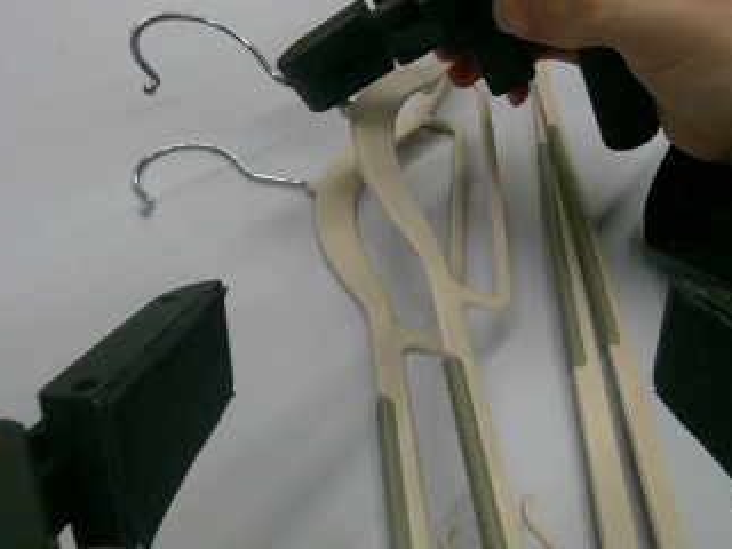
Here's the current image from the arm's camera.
1. What is the distance between the spot at pixel (378, 353) and the spot at pixel (319, 94), measured point to point in centimeters?
about 10.1 cm
2. How far from the camera would you say the spot at pixel (378, 353) is in centimeters?
about 18.2 cm
3. How far from the camera would you say the spot at pixel (319, 94) is in centimeters?
about 19.1 cm
